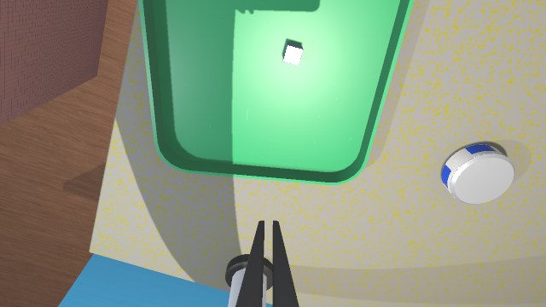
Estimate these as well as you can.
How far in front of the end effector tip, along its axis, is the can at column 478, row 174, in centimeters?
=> Approx. 23.7 cm.
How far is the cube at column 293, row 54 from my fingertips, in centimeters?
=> Approx. 25.5 cm.
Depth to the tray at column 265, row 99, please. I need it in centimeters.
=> Approx. 39.8 cm.
